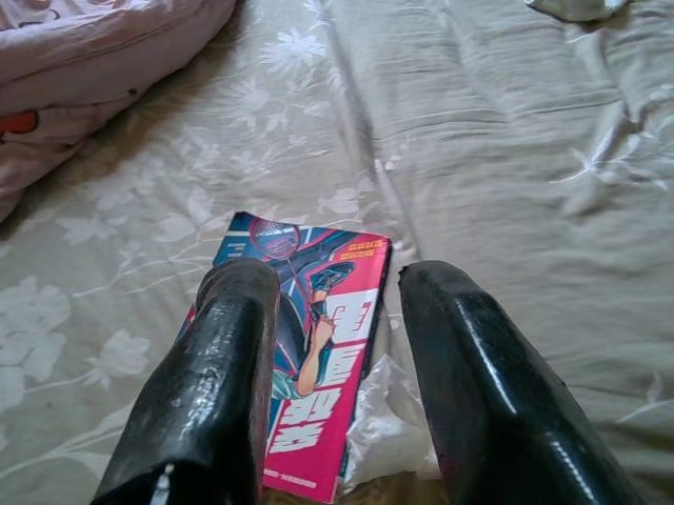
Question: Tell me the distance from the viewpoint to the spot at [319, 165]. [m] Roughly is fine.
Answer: That's 0.37m.

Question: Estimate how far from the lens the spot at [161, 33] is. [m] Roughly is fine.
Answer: It's roughly 0.40m from the lens.

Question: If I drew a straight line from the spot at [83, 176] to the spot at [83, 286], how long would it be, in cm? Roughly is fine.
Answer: Straight line: 12cm.

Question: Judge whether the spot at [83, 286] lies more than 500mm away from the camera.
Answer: No.

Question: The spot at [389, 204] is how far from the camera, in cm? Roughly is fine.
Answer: I'd say 34cm.

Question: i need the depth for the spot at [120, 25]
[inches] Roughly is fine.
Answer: 15in.

